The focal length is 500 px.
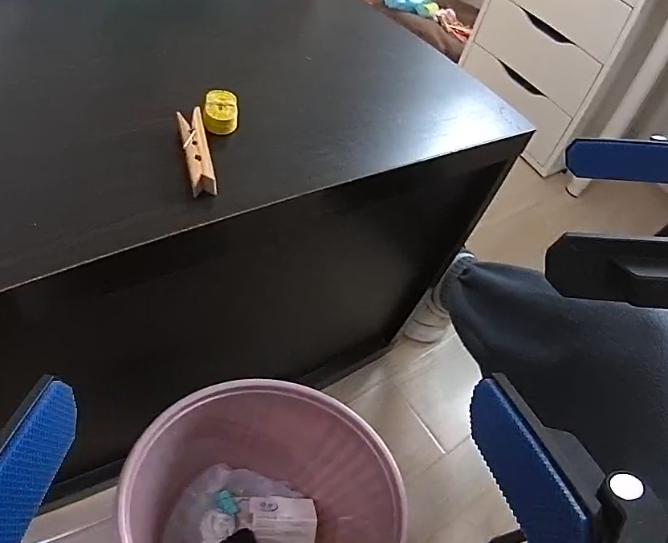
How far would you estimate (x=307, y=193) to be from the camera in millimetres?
261

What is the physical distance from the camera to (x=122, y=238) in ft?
0.688

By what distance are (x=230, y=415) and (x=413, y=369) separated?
1.129ft

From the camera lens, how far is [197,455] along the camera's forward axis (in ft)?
1.399

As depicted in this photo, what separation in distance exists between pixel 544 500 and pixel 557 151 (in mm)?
1136

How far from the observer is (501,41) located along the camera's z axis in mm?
1042

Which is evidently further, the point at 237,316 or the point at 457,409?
the point at 457,409

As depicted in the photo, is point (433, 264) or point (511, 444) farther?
point (433, 264)

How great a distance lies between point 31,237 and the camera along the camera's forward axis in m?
0.195

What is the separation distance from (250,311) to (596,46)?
945 millimetres

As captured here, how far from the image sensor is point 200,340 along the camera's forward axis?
0.350 m

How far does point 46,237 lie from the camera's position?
7.77 inches

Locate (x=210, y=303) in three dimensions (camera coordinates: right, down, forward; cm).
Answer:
(-8.1, 2.1, 31.8)

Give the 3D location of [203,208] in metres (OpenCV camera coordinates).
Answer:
(-0.063, -0.031, 0.234)

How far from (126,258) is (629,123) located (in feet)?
3.610

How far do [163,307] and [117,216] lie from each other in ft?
0.279

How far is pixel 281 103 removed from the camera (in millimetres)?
310

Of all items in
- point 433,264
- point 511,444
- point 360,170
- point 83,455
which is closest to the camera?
point 511,444

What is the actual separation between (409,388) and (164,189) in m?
0.502

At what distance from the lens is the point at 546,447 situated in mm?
85

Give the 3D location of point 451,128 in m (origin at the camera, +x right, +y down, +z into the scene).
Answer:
(0.089, -0.104, 0.348)

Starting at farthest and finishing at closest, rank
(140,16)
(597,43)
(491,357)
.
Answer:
(597,43)
(491,357)
(140,16)

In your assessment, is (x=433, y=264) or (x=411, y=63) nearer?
(x=411, y=63)
